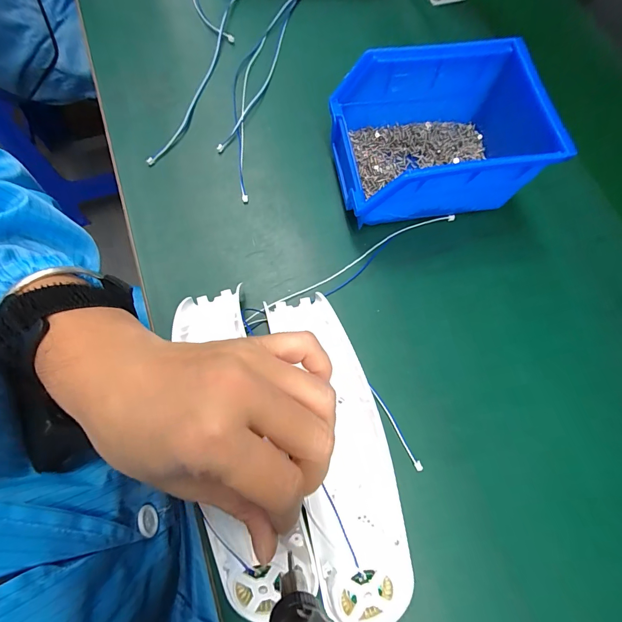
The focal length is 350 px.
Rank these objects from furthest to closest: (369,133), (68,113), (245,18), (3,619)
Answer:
(68,113) > (245,18) > (369,133) > (3,619)

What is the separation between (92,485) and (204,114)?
30.0 cm

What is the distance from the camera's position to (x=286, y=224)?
0.287 meters

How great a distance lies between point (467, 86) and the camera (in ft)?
0.903

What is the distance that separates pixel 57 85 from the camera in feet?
2.062

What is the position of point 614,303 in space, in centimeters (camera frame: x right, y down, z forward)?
(23.8, -0.6, 27.4)

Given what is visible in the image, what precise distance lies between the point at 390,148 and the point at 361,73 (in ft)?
0.213

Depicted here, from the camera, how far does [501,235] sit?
0.944 feet

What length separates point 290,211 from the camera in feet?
0.955

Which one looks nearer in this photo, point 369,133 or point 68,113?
point 369,133

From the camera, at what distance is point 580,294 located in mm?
277

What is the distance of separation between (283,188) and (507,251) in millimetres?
192

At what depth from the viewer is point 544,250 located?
287 mm

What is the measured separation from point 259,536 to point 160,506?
135 mm

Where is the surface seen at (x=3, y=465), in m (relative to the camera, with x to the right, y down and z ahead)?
(-0.146, 0.073, 0.166)

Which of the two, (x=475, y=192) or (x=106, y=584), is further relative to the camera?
(x=475, y=192)

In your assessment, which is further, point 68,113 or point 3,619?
point 68,113

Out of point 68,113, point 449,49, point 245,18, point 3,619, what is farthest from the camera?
point 68,113

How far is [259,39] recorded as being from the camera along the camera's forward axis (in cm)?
34.3

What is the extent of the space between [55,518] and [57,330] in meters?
0.088

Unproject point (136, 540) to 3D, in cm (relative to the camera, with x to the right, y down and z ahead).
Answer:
(-10.9, 14.3, 21.9)

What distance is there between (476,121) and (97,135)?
118.4cm

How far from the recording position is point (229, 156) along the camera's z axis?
0.994 feet
